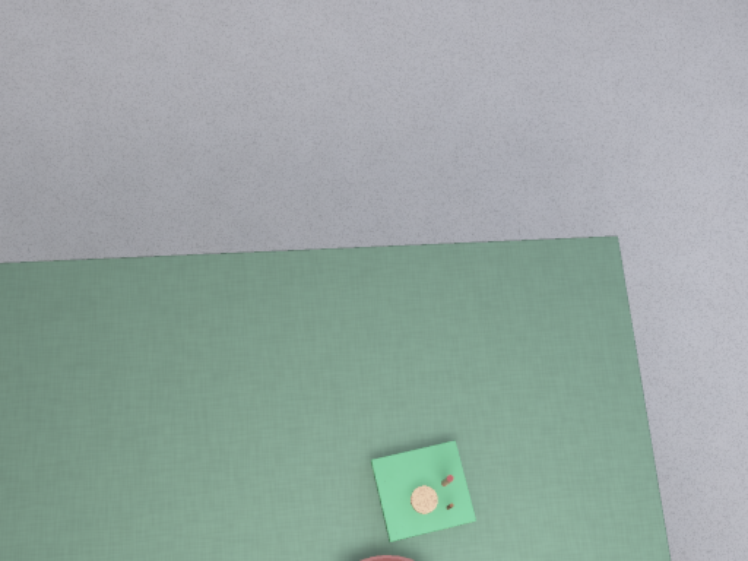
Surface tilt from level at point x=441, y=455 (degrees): 0
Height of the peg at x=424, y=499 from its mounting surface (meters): 0.009
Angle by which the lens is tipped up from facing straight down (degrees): 19
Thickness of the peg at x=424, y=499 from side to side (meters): 0.029
